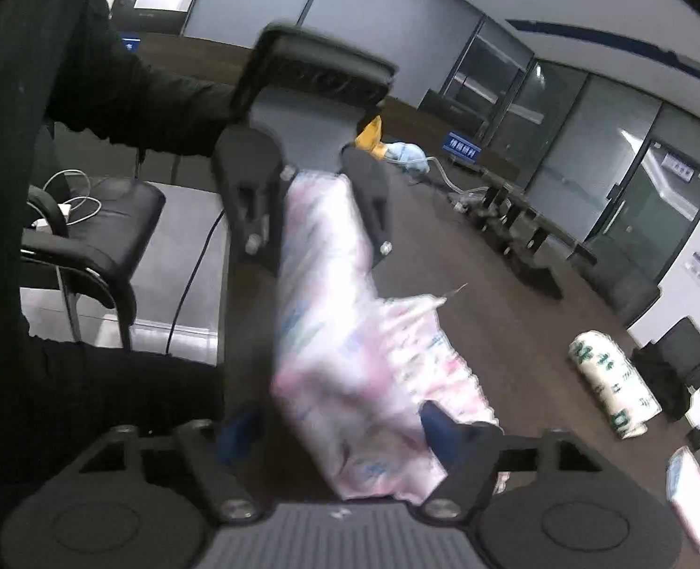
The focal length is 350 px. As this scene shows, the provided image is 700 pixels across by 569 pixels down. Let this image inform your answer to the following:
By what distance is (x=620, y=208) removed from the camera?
255.9 cm

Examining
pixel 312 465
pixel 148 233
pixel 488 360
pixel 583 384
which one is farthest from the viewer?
pixel 148 233

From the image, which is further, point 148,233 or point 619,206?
point 619,206

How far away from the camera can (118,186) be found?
2.921ft

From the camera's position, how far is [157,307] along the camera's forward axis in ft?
3.824

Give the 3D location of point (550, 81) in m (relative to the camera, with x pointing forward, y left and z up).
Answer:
(3.394, -2.559, 2.700)

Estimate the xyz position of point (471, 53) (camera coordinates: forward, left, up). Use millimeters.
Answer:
(3537, -1535, 2985)

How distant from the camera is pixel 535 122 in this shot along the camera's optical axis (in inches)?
142.29

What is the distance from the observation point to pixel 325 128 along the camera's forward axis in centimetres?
22.0

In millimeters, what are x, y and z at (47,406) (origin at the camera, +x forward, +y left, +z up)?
(252, 328, -120)

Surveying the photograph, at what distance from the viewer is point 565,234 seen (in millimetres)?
586

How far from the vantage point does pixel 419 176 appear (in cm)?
95.2

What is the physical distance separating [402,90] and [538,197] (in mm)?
2016

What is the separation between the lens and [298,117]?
0.208m

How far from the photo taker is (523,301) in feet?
1.721

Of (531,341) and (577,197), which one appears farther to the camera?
(577,197)

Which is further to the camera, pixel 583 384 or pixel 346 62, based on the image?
pixel 583 384

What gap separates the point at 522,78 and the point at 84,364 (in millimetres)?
5296

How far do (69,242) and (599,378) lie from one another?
2.460 feet

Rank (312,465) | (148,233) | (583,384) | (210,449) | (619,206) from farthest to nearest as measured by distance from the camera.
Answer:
(619,206) > (148,233) > (583,384) > (312,465) > (210,449)

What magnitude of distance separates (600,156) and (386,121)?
2.525 meters

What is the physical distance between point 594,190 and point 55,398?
399.7cm

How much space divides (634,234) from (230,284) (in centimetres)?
349.5
